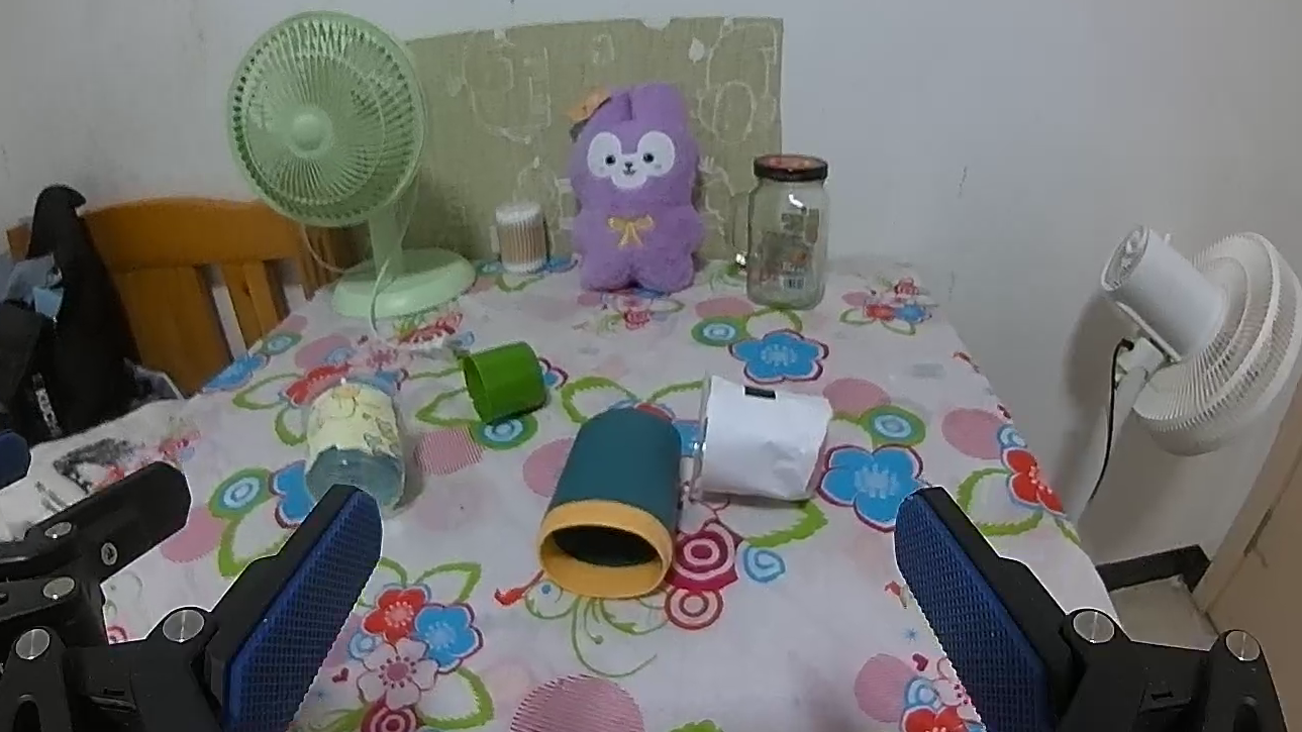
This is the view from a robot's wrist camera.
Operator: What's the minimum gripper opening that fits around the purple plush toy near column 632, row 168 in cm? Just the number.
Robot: 12.3
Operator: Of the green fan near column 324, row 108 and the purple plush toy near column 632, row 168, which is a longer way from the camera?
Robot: purple plush toy
